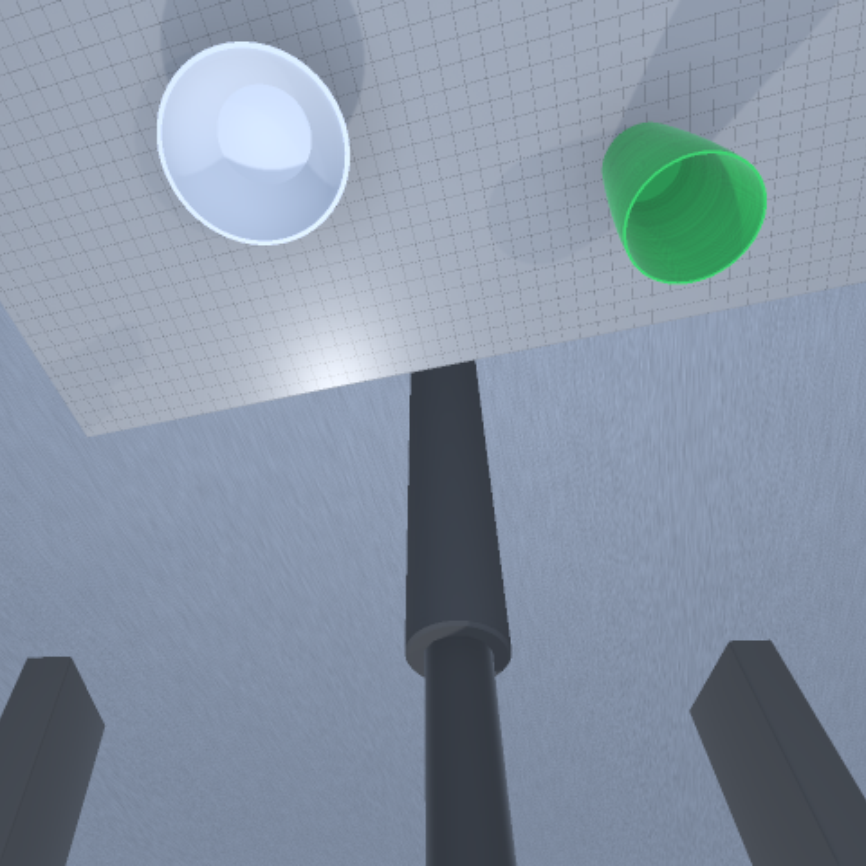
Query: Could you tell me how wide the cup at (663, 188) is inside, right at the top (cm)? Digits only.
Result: 5.4
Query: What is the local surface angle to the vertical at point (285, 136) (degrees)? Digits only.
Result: 90
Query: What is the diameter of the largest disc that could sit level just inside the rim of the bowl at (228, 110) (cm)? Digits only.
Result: 8.8
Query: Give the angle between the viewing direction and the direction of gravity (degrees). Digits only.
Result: 37
